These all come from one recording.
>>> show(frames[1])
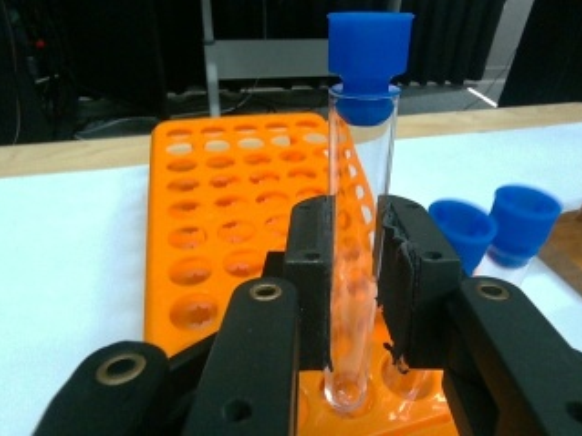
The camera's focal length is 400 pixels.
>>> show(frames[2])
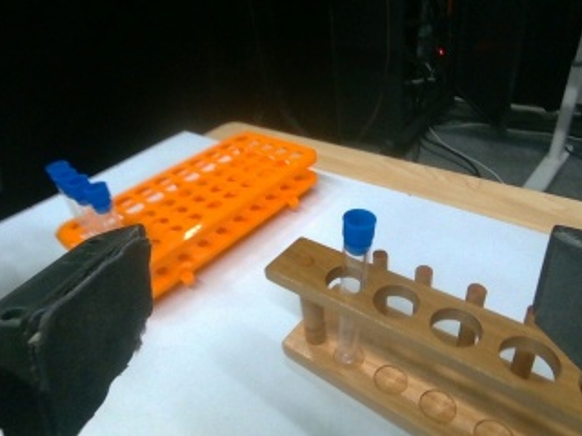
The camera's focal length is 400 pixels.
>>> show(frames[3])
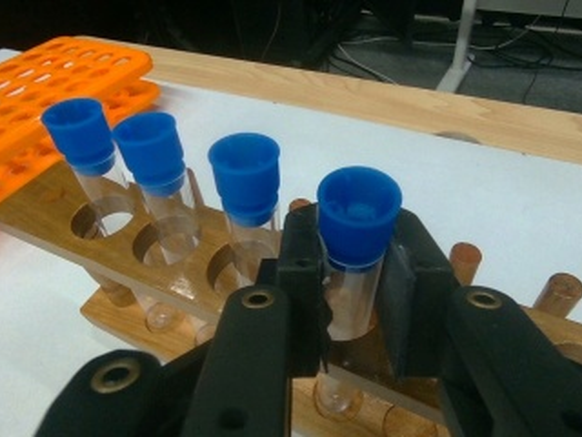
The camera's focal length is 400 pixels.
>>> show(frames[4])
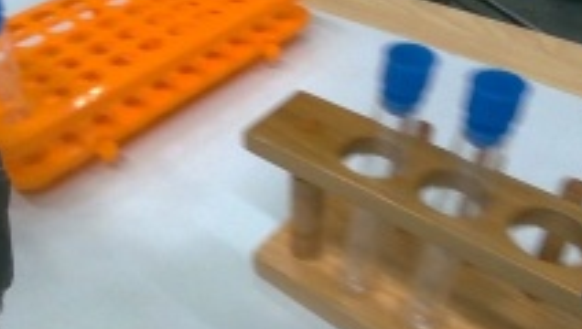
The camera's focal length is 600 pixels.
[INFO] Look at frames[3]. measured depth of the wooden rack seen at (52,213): 14.5 cm.
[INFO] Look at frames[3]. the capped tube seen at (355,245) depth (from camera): 7.4 cm.
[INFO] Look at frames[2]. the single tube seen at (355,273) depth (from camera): 20.2 cm.
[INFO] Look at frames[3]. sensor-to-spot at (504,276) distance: 20.2 cm.
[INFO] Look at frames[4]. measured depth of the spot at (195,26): 35.9 cm.
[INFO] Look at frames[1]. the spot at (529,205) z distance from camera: 9.9 cm.
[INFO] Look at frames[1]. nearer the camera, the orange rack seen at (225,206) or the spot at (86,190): The orange rack seen at (225,206).
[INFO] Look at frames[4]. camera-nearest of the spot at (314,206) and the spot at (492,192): The spot at (492,192).
